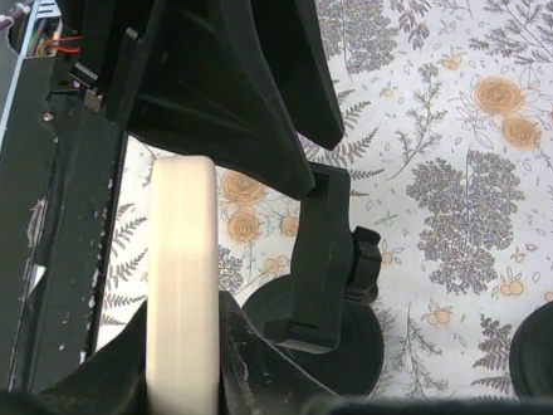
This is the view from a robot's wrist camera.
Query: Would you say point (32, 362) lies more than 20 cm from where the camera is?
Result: yes
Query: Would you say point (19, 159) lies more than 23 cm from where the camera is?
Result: yes
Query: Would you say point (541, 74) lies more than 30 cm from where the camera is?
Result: yes
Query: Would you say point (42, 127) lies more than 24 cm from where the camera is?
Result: yes
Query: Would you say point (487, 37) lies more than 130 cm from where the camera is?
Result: no
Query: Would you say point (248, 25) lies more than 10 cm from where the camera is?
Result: yes
